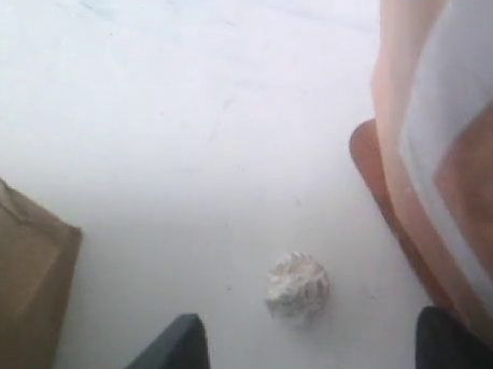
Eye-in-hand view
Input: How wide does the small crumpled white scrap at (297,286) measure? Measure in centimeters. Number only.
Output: 1.8
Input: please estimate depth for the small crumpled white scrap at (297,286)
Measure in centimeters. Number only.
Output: 14.9
